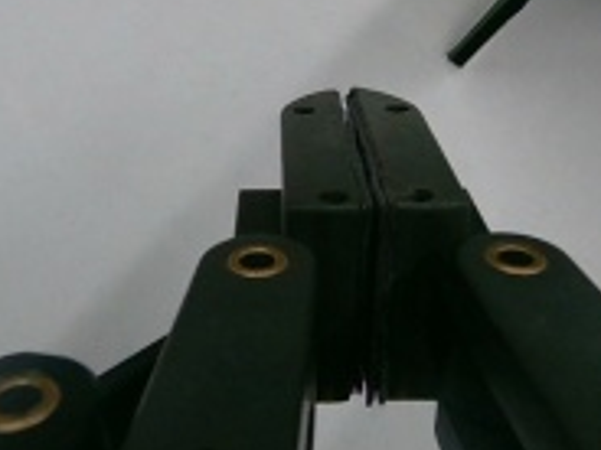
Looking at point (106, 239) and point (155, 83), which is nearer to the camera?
point (106, 239)

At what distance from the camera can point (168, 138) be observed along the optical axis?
17.1cm

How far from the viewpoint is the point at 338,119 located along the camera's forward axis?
106mm

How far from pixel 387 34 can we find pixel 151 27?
0.07 metres

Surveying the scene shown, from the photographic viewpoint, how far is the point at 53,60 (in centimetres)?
17.8

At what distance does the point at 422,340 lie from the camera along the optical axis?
0.09 metres

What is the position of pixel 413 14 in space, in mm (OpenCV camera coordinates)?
(33, -63, 207)

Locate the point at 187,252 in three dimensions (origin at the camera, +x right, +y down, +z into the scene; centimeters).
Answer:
(-2.5, 0.6, 15.6)

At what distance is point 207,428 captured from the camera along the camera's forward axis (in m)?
0.06

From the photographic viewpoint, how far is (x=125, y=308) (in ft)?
0.48

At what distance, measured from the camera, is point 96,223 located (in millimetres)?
156

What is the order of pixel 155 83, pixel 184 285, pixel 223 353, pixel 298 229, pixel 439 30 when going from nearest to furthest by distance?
pixel 223 353 → pixel 298 229 → pixel 184 285 → pixel 155 83 → pixel 439 30

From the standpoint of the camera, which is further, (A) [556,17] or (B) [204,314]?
(A) [556,17]

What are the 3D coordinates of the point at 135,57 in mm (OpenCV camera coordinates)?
(-43, -44, 182)

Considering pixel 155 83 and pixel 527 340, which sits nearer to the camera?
pixel 527 340

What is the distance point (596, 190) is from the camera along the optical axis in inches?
7.24

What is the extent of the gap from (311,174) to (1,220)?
0.09m

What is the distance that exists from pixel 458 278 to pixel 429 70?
131 mm

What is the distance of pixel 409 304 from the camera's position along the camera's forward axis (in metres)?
0.09

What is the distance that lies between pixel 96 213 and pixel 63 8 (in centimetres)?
6.6

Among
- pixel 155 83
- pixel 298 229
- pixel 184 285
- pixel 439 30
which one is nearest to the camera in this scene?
pixel 298 229

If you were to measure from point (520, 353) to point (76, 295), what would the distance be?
0.349ft

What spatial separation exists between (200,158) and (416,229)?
0.10m
